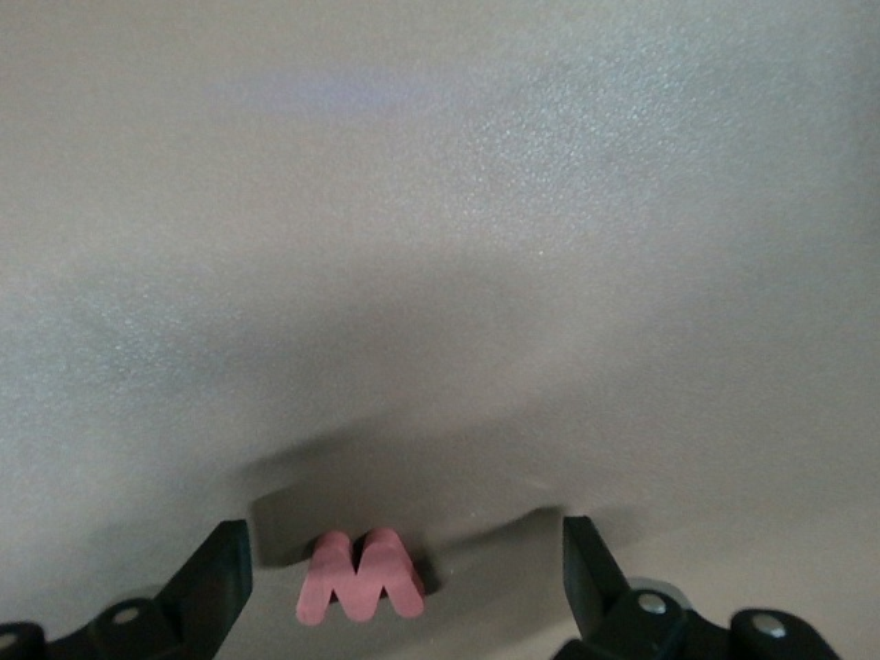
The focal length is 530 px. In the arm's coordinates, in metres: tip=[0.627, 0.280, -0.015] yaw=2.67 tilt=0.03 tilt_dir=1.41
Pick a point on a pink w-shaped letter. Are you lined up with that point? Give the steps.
Pink w-shaped letter: at (360, 575)
Spot straight below the gripper: (407, 525)
Offset right in the picture ≈ -0.012 m
Offset up in the picture ≈ -0.004 m
Picture right, in the arm's axes = (cos(yaw), sin(yaw)) = (cos(2.67), sin(2.67)) = (-0.891, 0.454)
Picture up, in the arm's axes = (-sin(yaw), cos(yaw)) = (-0.454, -0.891)
Move = offset right × picture right + offset up × picture up = -0.012 × (-0.891, 0.454) + (-0.004) × (-0.454, -0.891) = (0.013, -0.002) m
Goal = tip + move = (0.627, 0.280) + (0.013, -0.002) = (0.640, 0.278) m
Length of the move = √(0.013² + (-0.002)²) = 0.013 m
Lined up (within 0.02 m)? 0.013 < 0.02, so yes
